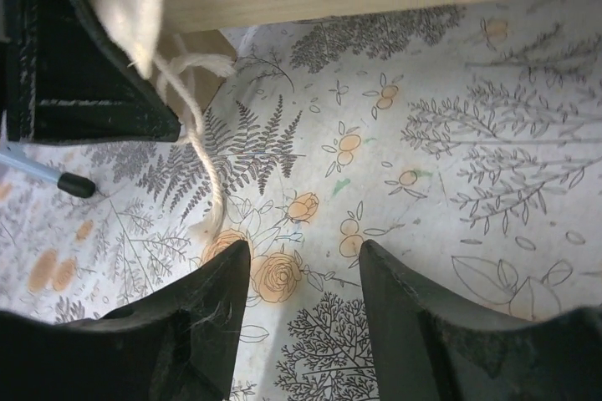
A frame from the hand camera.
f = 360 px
[request] From the camera's point of view, which way should the gripper move to reach the pale fringe at (216, 63), right or left?
[reply] left
[request] Gripper shoves the pale fringe at (216, 63) sideways, camera view: which way does it go, right or left?
[reply] left
[request] Where should a robot be, right or left of the floral cloth at (436, 131), to push it away from the side edge of the picture it's nearest?
[reply] right
